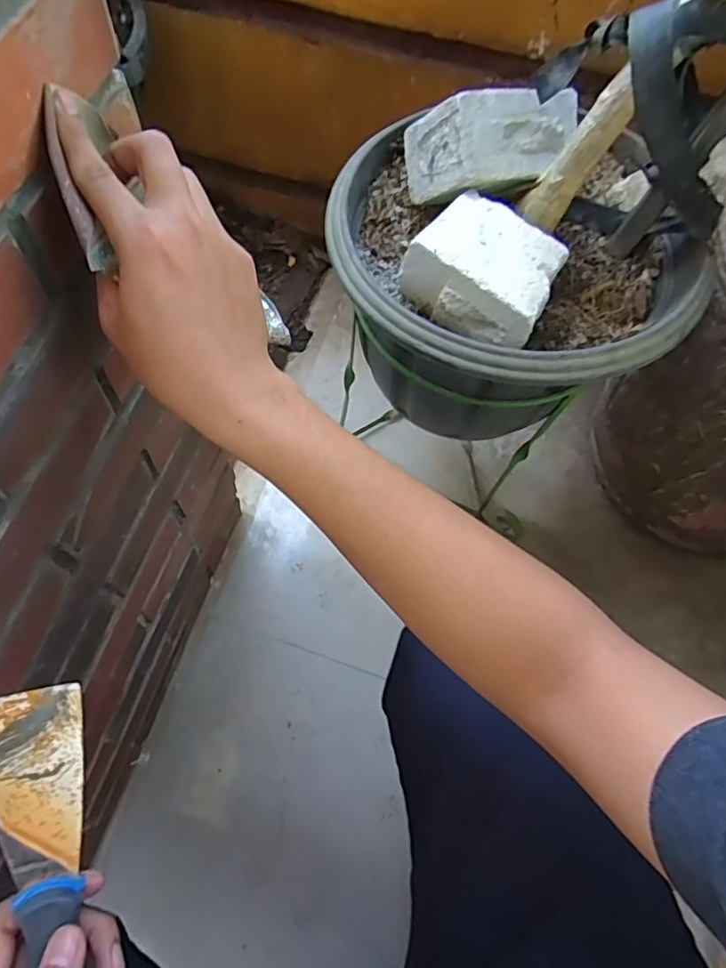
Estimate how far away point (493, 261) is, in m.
0.50
